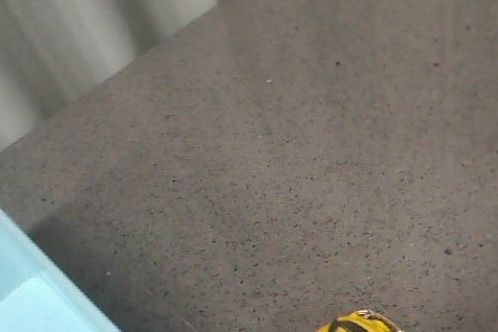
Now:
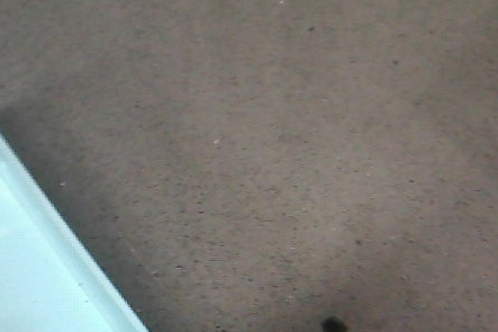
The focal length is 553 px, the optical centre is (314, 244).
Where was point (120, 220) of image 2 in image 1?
[171, 294]
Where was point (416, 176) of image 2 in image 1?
[495, 164]
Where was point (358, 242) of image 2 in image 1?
[447, 252]
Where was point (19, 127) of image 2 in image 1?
[61, 232]
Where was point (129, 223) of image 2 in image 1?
[181, 295]
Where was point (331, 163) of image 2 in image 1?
[391, 178]
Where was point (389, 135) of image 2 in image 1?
[450, 133]
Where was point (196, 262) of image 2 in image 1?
[260, 320]
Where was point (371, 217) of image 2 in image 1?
[454, 221]
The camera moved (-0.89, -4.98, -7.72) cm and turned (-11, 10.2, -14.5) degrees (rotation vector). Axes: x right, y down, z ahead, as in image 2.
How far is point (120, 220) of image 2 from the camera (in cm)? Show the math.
In image 1: (171, 294)
Lens distortion: small
Corrected for the turn = (171, 294) rotated by (11, -10.2, 14.5) degrees = (64, 135)
Parallax in y = 135 - 220 = -85 px
Pixels from centre = 135 - 244 = -109 px
Depth = (focal length × move down - pixels from centre × move ahead) / parallax = (553 × (-4.98) - (-109) × (-7.72)) / (-85) = (-2753.94 - 841.48) / (-85) = -3595.42 / (-85) = 42.3 cm
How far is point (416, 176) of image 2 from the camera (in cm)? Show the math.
In image 1: (495, 164)
Lens distortion: small
Corrected for the turn = (495, 164) rotated by (11, -10.2, 14.5) degrees = (424, 95)
Parallax in y = 95 - 176 = -81 px
Pixels from centre = 95 - 244 = -149 px
Depth = (focal length × move down - pixels from centre × move ahead) / parallax = (553 × (-4.98) - (-149) × (-7.72)) / (-81) = (-2753.94 - 1150.28) / (-81) = -3904.22 / (-81) = 48.2 cm
